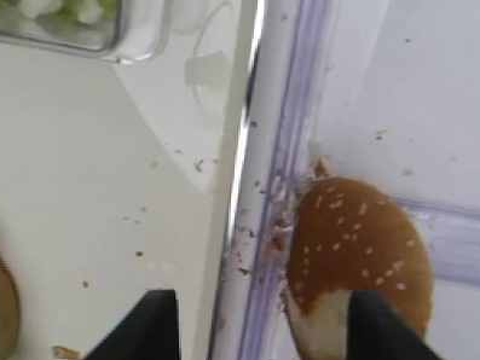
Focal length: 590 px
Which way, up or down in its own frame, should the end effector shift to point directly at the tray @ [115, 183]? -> Down
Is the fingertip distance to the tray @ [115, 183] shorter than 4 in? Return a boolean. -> False
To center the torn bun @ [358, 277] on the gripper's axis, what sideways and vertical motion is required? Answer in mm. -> Right 31 mm, down 26 mm
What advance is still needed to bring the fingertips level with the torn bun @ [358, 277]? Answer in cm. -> 6 cm
